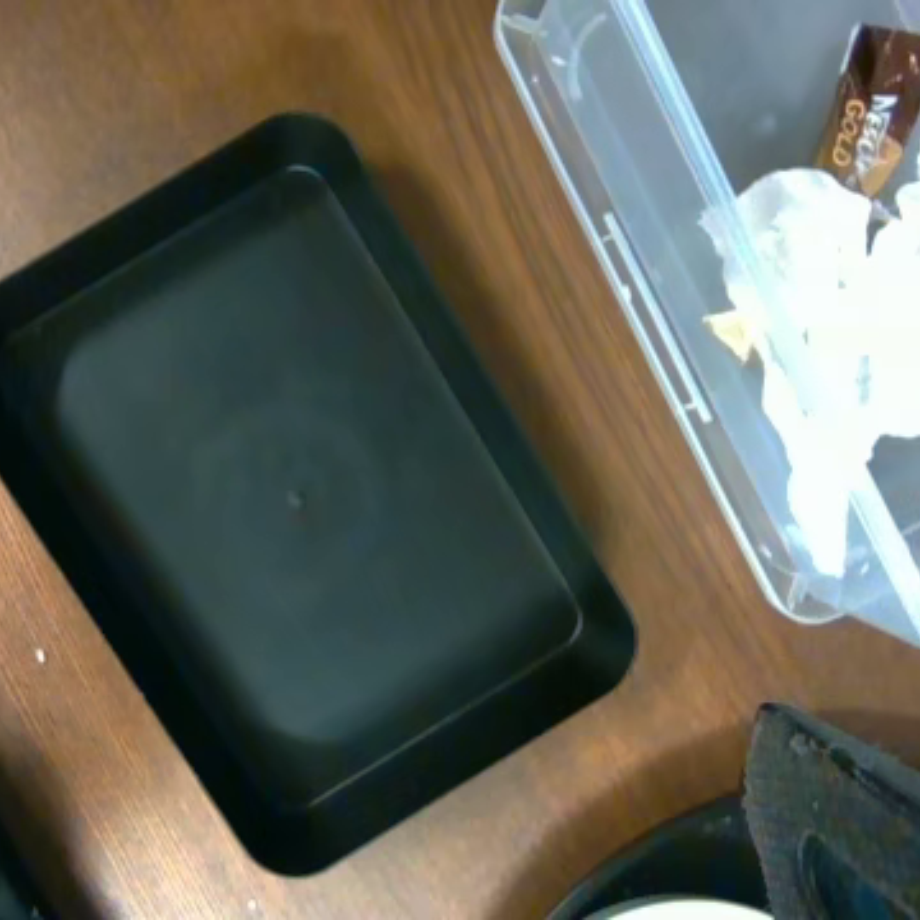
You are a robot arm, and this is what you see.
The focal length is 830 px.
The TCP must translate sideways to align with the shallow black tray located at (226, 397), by 5.4 centimetres to the left.
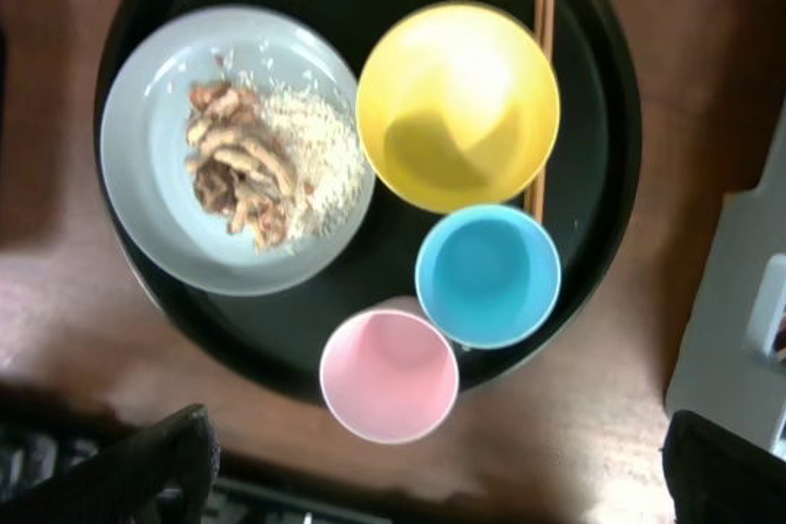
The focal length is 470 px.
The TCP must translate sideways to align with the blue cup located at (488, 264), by 3.5 centimetres to the right.
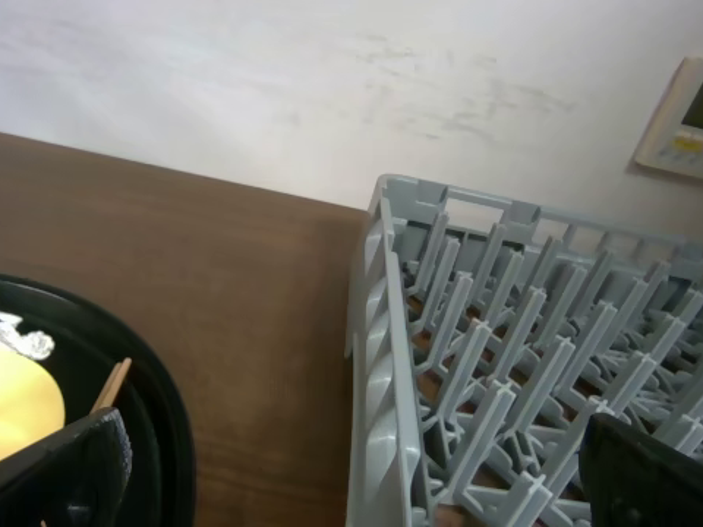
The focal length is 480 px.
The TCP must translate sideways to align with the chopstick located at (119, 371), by 14.6 centimetres to the left.
